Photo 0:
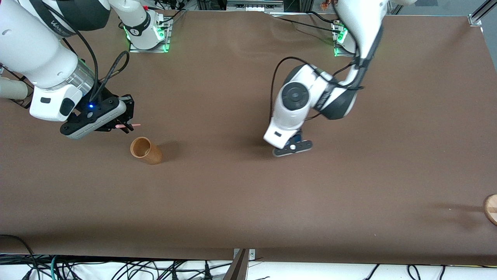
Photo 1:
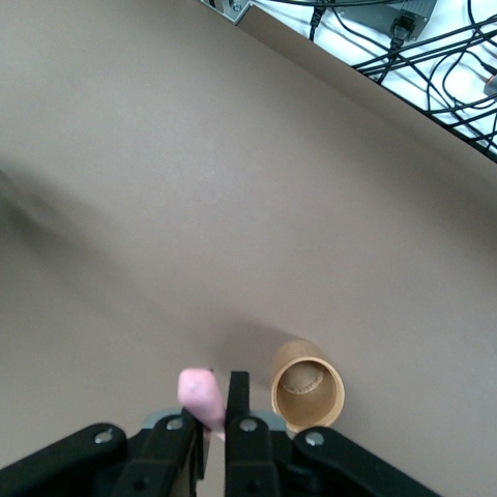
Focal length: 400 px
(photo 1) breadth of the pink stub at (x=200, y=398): 0.5 in
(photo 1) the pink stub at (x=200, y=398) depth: 4.8 in
